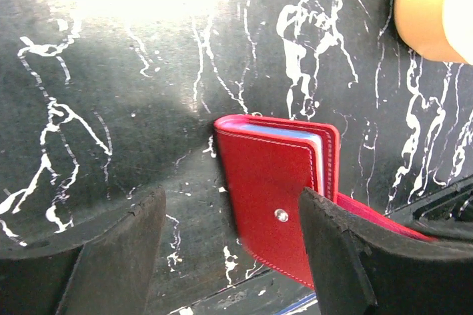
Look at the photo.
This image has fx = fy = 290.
Align with the red card holder seen at column 269, row 162: left or right? Tell me briefly.
Right, no doubt.
Compute the distance along the gripper's forward axis from the finger tips to the red card holder seen at column 269, row 162. (in centimeters) Tell me briefly.
Around 2.2 centimetres forward.
